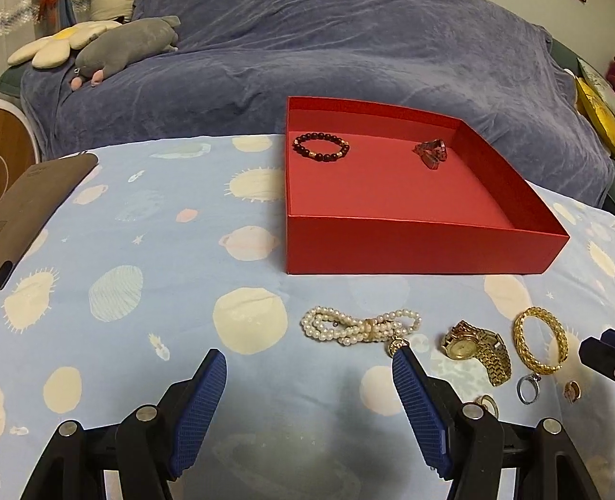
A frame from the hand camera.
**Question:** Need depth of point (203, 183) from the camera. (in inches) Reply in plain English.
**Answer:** From the viewpoint of this photo, point (203, 183) is 10.5 inches away.

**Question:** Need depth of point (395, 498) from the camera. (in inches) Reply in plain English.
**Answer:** From the viewpoint of this photo, point (395, 498) is 4.0 inches away.

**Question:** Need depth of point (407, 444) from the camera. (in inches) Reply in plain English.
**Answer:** From the viewpoint of this photo, point (407, 444) is 4.9 inches away.

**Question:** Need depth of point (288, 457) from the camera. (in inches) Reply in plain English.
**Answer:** From the viewpoint of this photo, point (288, 457) is 4.6 inches away.

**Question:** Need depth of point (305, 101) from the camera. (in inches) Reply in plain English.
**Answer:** From the viewpoint of this photo, point (305, 101) is 13.1 inches away.

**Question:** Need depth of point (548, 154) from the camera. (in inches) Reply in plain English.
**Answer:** From the viewpoint of this photo, point (548, 154) is 27.4 inches away.

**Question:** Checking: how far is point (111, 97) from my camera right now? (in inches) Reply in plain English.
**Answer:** Point (111, 97) appears at a camera distance of 25.6 inches.

